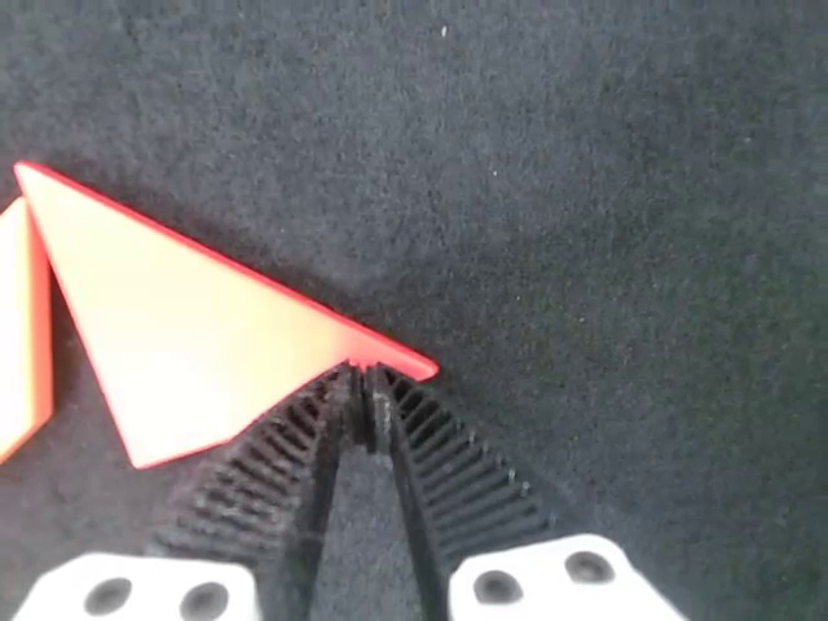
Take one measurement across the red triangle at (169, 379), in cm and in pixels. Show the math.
Physical size ≈ 4.8 cm
Edges: (130, 459), (230, 260)
Size in pixels = √((230 − 130)² + (459 − 260)²) = 223 px
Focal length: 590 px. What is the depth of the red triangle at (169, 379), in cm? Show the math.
Distance from the camera = focal length × physical size / size in pixels = 590 × 4.8 / 223 = 12.7 cm
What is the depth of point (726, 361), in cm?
13.3
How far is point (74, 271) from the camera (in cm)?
12.2
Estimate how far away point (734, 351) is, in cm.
13.3
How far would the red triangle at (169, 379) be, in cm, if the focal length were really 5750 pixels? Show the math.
Distance from the camera = focal length × physical size / size in pixels = 5750 × 4.8 / 223 = 123.8 cm
